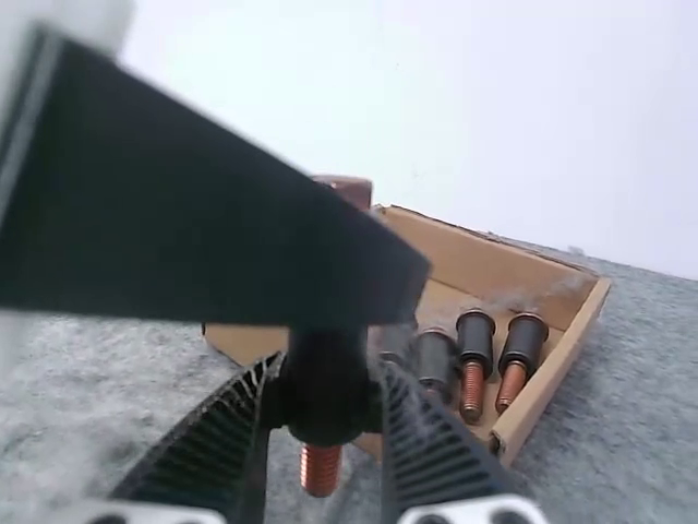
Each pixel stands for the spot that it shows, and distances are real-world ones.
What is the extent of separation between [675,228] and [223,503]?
15.23 inches

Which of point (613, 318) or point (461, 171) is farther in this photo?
point (461, 171)

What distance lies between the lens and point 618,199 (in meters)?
0.372

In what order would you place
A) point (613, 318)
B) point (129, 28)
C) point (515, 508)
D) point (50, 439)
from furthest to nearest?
1. point (129, 28)
2. point (613, 318)
3. point (50, 439)
4. point (515, 508)

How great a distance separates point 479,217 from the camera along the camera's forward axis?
42.1 centimetres

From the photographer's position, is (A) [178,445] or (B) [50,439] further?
(B) [50,439]

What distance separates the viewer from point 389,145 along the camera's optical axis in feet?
1.409

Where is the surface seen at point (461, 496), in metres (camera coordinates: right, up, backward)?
(0.016, -0.038, -0.080)

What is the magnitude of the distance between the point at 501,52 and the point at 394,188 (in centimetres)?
13.8

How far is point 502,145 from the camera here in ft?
1.285

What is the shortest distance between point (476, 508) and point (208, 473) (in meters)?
0.045

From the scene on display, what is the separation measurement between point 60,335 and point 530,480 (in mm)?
230

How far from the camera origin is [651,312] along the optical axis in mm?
323

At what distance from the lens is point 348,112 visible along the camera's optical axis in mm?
434

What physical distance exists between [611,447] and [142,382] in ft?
0.686

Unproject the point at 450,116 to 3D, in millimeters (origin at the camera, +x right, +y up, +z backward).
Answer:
(74, 119, -400)

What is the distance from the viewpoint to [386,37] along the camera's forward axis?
398 millimetres

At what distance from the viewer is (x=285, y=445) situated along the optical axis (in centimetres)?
19.7

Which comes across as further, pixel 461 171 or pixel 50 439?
pixel 461 171

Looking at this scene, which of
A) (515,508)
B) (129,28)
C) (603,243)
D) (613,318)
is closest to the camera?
(515,508)

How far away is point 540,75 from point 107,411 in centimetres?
34.8

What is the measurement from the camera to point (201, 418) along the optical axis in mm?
97

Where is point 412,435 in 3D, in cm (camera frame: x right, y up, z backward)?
(1.0, -3.3, -9.5)
